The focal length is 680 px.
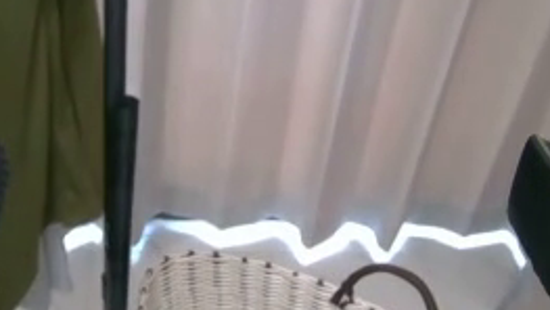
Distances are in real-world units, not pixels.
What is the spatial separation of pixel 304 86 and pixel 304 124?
4.14 inches

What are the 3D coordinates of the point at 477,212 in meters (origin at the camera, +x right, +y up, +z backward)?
(0.534, -0.153, -1.838)

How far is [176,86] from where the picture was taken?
1.45 meters

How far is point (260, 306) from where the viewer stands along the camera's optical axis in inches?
38.62

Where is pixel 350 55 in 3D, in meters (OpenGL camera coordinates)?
(0.156, 0.211, -1.461)

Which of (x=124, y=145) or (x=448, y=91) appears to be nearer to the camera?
(x=124, y=145)

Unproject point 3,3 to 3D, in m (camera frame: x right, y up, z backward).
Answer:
(-0.262, 0.146, -0.628)

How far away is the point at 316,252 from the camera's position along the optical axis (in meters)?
1.76

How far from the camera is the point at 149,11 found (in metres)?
1.26

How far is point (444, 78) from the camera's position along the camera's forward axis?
1544mm

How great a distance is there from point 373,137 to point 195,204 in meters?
0.46

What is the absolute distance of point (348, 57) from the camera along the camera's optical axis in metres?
1.46

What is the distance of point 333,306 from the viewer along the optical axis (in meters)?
0.92

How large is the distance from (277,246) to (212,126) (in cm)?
38.9

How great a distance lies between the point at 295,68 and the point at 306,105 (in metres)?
0.10

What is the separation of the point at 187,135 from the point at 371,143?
1.438 ft

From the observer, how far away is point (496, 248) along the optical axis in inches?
72.37

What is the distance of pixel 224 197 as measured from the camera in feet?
5.53

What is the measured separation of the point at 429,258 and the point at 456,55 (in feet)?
1.78
